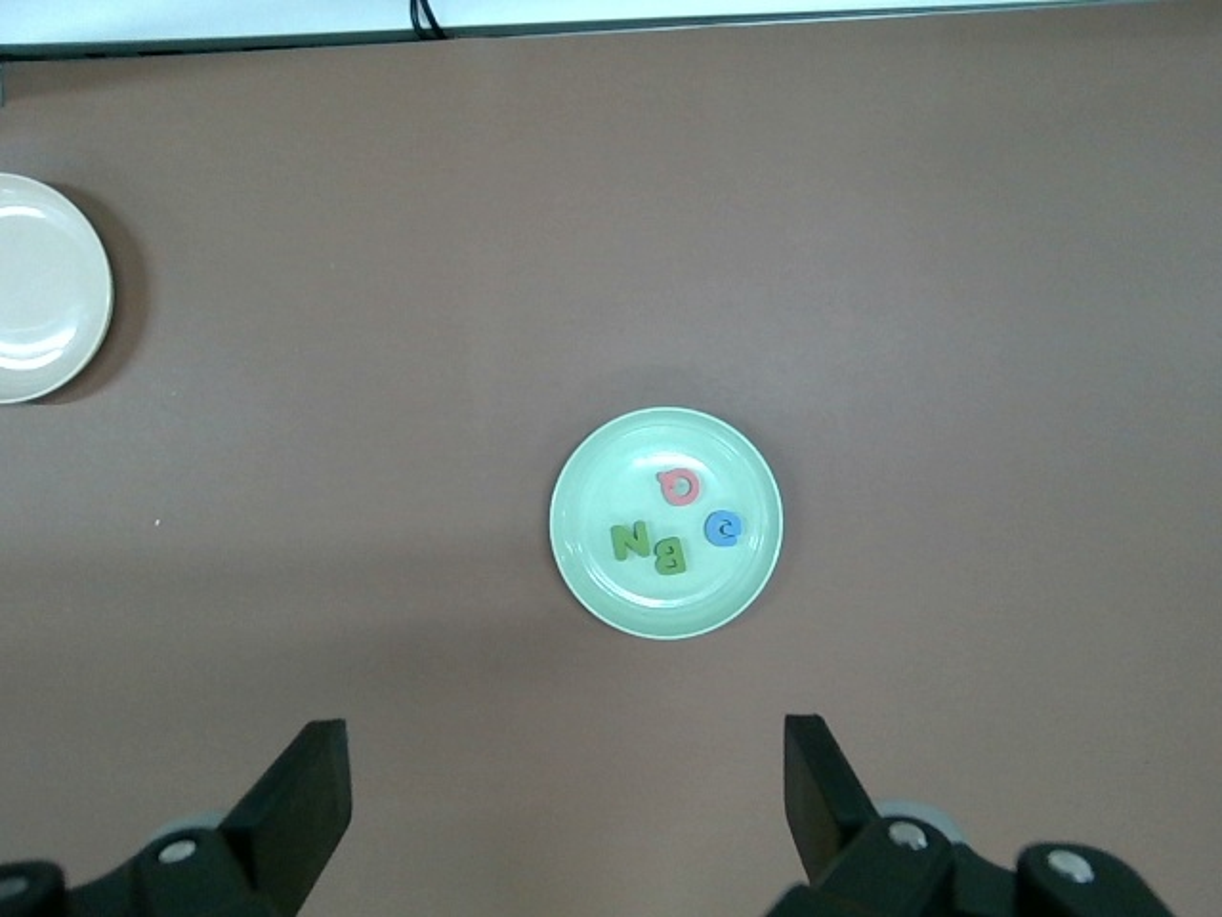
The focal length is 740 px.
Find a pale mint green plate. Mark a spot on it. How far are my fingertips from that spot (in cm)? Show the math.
Where the fingertips would meet: pixel (566, 730), depth: about 16.4 cm
Pale mint green plate: pixel (663, 501), depth: about 64.9 cm
Forward = object depth - fingertip depth = 64.9 - 16.4 = 48.5 cm
Right of the fingertips: about 5.3 cm
Down from the fingertips: about -2.5 cm
Distance = sqrt(forward^2 + right^2 + down^2) = sqrt(48.5^2 + 5.3^2 + (-2.5)^2) = 48.9 cm
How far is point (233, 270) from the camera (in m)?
0.656
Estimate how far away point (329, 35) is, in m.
0.645
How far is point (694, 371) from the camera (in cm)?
64.9
